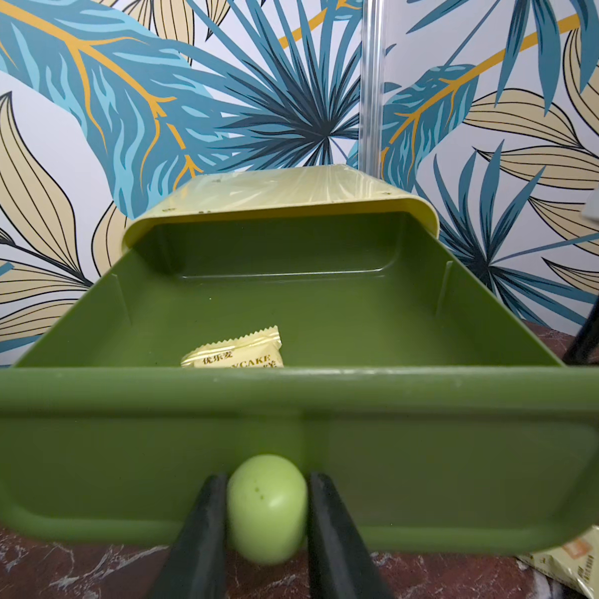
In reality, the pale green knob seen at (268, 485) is 0.019 meters wide.
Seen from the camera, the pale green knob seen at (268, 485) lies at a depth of 0.082 meters.
